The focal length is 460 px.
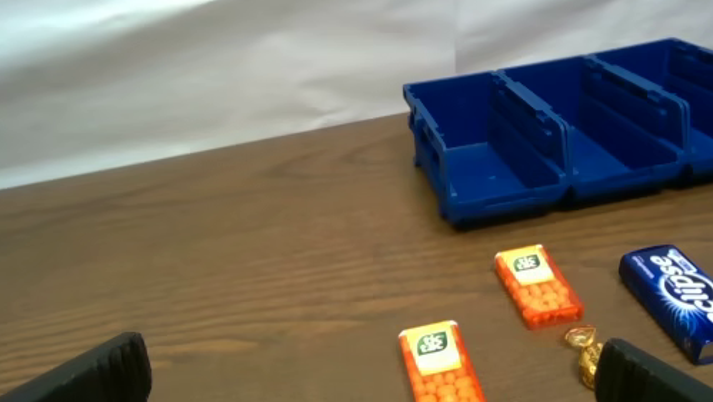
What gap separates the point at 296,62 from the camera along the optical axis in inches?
22.64

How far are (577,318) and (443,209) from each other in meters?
0.136

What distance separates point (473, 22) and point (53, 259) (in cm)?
54.2

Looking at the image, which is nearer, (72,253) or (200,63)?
(72,253)

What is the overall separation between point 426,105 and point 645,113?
201mm

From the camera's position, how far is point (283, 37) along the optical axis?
55.7cm

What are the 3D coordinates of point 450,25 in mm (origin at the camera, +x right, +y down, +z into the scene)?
(120, -223, 583)

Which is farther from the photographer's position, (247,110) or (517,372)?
(247,110)

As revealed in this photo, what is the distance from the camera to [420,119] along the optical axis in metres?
0.414

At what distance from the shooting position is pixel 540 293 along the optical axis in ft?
1.004

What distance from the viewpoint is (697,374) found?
252 millimetres

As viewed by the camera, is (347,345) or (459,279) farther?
(459,279)

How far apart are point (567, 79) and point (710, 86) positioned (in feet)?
0.408

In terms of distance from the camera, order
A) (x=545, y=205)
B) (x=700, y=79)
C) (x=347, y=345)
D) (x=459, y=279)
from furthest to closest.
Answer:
(x=700, y=79) → (x=545, y=205) → (x=459, y=279) → (x=347, y=345)

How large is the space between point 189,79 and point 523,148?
0.400 meters

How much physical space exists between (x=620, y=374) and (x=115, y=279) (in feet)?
1.358

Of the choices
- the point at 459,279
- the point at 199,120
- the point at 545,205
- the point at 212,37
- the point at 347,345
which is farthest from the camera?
the point at 199,120

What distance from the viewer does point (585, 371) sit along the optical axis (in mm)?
262

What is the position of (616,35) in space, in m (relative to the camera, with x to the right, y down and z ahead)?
(0.361, -0.230, 0.631)

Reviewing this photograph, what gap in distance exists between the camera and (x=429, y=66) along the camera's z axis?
606 millimetres

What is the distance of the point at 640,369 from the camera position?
0.257 feet

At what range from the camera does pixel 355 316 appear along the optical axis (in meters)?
0.331

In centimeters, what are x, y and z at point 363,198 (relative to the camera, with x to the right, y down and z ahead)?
(0.7, -0.3, 45.8)
